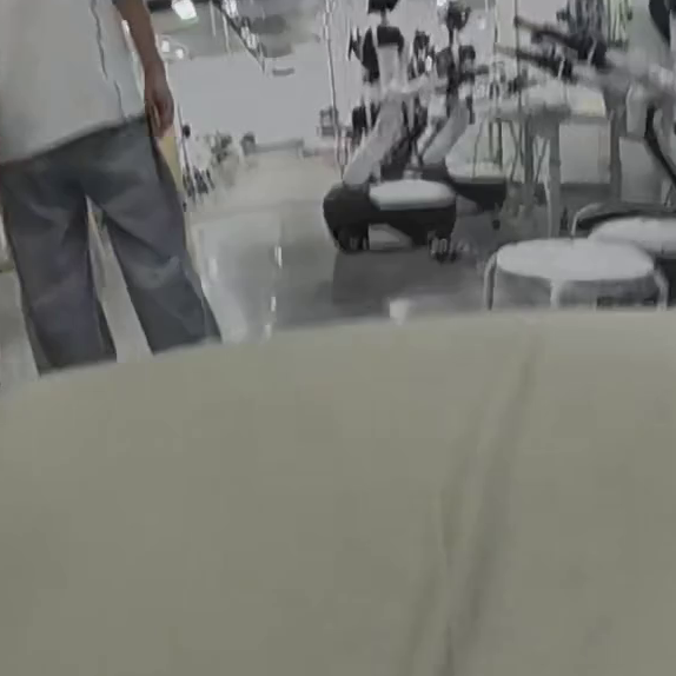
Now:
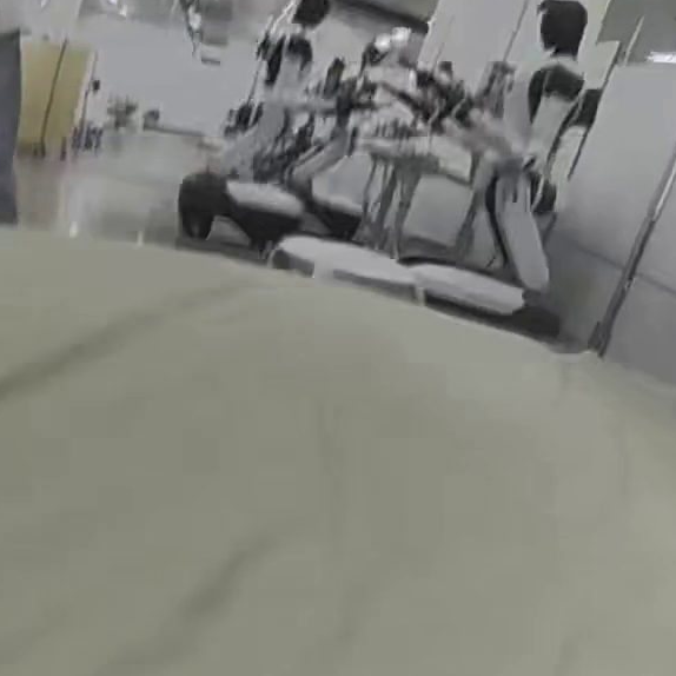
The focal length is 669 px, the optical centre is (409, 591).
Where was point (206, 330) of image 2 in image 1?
[572, 460]
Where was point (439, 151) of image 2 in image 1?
[573, 98]
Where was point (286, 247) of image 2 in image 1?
[503, 263]
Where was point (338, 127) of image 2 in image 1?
[452, 100]
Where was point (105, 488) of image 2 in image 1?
out of view
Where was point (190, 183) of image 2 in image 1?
[331, 201]
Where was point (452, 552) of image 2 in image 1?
out of view
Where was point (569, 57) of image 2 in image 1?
out of view
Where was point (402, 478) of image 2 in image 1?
out of view
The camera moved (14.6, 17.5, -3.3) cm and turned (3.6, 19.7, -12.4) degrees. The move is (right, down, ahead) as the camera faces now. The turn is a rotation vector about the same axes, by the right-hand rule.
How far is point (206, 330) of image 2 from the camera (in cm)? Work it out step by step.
Same point in image 1: (572, 460)
Lens distortion: too large to triangulate
Estimated depth ≈ 55.2 cm
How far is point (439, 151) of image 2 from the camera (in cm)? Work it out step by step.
Same point in image 1: (573, 98)
Lens distortion: too large to triangulate
Estimated depth ≈ 322.7 cm
